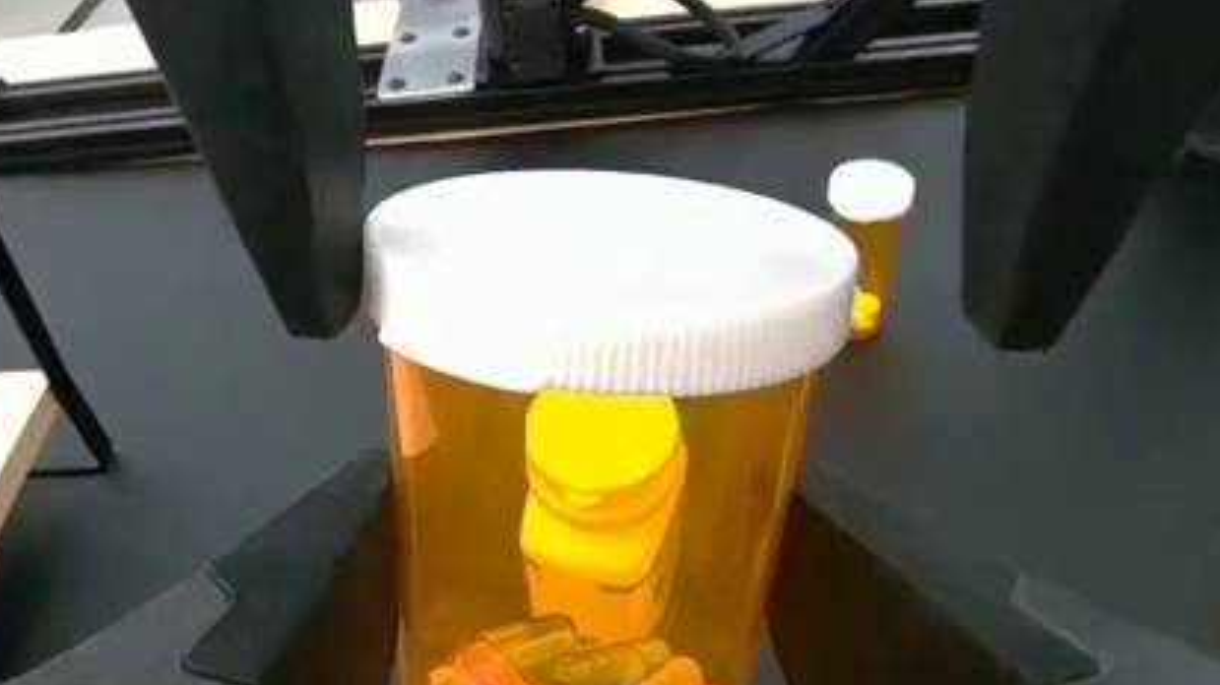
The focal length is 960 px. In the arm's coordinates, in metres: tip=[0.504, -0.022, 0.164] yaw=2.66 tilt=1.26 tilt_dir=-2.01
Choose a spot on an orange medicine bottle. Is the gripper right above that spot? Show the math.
Orange medicine bottle: pixel (598, 535)
Spot straight below the gripper: (572, 507)
Offset right in the picture: about 0.002 m
Offset up in the picture: about -0.023 m
Picture right, in the arm's axes = (cos(yaw), sin(yaw)) = (cos(2.66), sin(2.66)) = (-0.886, 0.463)
Picture up, in the arm's axes = (-sin(yaw), cos(yaw)) = (-0.463, -0.886)
Move = offset right * picture right + offset up * picture up = 0.002 * (-0.886, 0.463) + (-0.023) * (-0.463, -0.886) = (0.009, 0.021) m
Goal = tip + move = (0.504, -0.022) + (0.009, 0.021) = (0.513, -0.001) m
Length of the move = sqrt(0.009^2 + 0.021^2) = 0.023 m
Lined up (within 0.02 m)? 0.023 >= 0.02, so no
